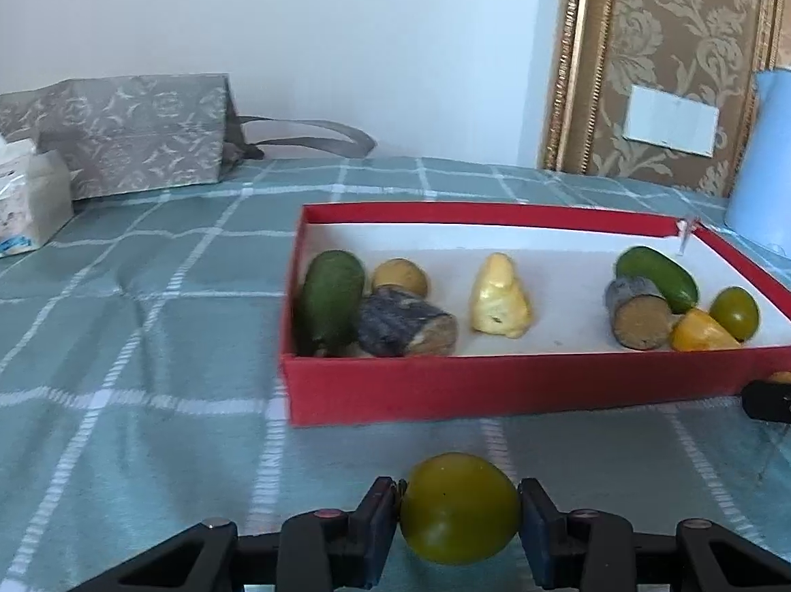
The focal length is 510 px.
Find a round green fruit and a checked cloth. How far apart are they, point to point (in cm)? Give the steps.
Round green fruit: at (460, 508), depth ≈ 13.0 cm
Checked cloth: at (121, 391), depth ≈ 20.1 cm
Difference in the image plane ≈ 15.9 cm
Depth difference = 20.1 − 13.0 = 7.1 cm
Total distance = √(difference in the image plane² + depth difference²) = √(15.9² + 7.1²) = 17.4 cm
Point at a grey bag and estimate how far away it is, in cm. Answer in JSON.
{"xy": [121, 124], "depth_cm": 39.6}
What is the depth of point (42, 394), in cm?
19.0
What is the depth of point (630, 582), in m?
0.07
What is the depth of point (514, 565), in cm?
15.9
